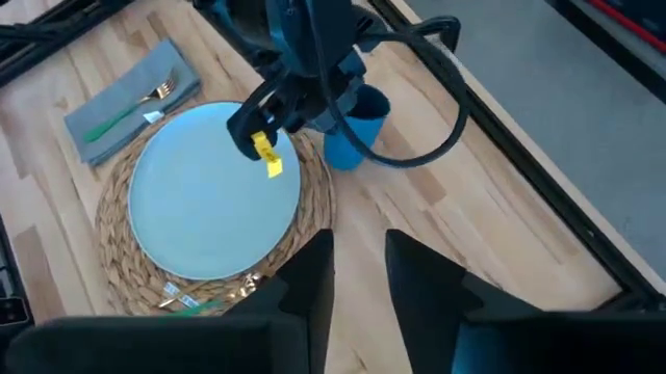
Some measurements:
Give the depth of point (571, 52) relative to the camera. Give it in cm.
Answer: 137.4
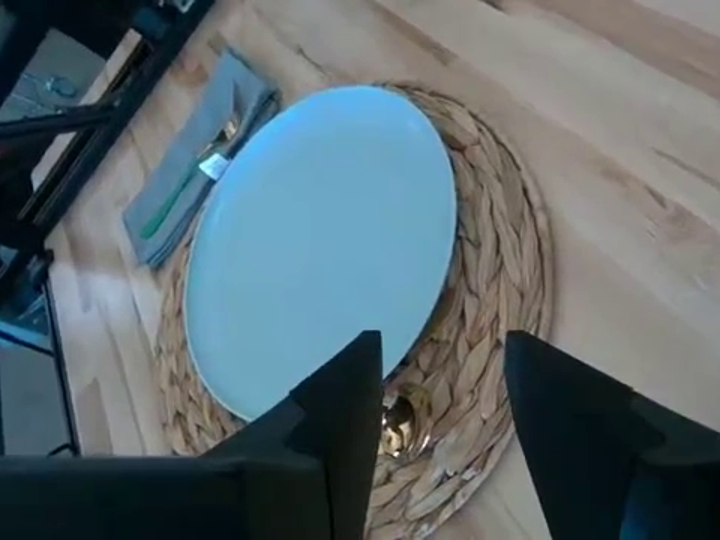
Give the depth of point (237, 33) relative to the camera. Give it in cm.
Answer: 58.8
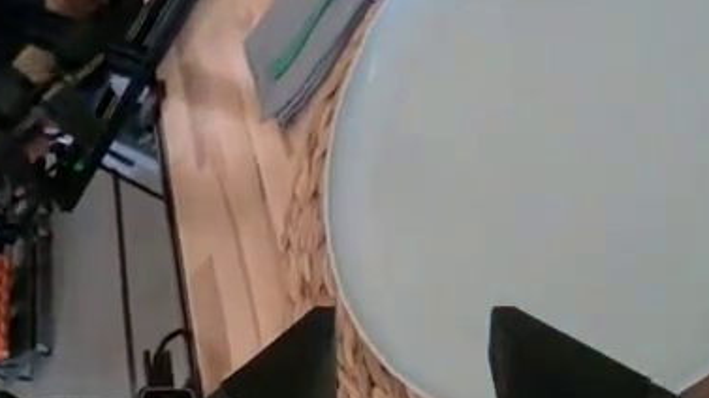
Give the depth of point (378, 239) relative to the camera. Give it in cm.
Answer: 34.7
